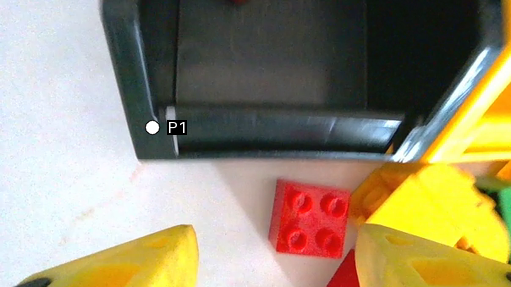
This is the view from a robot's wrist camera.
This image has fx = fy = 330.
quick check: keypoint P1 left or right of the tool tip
left
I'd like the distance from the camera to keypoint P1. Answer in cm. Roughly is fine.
11 cm
